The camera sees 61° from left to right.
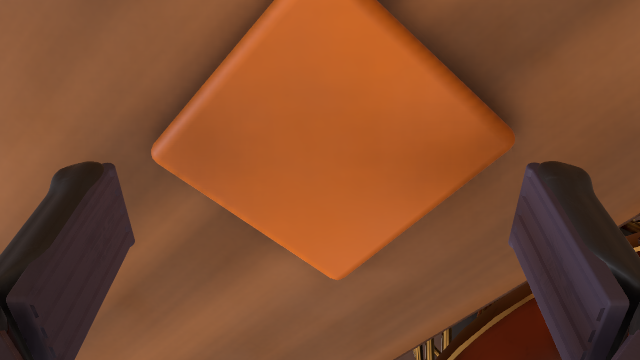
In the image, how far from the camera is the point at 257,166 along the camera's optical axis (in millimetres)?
155

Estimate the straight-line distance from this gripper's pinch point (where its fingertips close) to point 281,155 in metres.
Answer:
0.023

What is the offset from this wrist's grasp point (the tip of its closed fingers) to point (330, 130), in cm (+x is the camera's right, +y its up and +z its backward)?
(0.3, 1.9, -1.2)

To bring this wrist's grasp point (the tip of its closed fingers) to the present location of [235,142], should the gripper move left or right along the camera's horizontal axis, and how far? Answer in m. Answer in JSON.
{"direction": "left", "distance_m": 0.023}

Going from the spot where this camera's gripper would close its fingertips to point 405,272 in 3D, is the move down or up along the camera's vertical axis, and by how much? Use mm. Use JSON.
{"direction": "down", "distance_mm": 26}

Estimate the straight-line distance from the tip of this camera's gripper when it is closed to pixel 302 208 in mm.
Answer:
27

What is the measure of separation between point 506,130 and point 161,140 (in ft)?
0.311

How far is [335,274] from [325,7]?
0.087 m

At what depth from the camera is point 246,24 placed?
14.0 centimetres

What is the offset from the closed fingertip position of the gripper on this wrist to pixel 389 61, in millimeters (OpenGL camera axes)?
(17, 35, 0)

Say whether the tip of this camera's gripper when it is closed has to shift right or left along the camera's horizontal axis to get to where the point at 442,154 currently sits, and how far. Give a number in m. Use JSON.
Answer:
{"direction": "right", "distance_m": 0.034}

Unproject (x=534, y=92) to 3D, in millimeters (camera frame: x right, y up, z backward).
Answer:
(58, 24, -149)

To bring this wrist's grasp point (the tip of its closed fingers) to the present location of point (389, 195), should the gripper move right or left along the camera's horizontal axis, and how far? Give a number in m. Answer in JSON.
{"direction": "right", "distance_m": 0.020}

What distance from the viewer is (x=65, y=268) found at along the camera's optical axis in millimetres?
107

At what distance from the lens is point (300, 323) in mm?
204

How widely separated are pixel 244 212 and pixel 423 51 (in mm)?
70

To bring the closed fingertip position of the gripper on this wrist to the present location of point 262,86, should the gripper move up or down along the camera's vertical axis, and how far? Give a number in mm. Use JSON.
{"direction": "up", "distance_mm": 29}

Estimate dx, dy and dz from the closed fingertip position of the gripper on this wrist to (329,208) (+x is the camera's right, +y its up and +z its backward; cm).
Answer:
(0.3, -0.3, -2.7)

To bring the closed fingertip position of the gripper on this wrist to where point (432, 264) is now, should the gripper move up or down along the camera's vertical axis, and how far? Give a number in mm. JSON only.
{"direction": "down", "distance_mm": 23}

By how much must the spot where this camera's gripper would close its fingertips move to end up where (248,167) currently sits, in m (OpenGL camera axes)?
(-0.020, 0.009, -0.019)
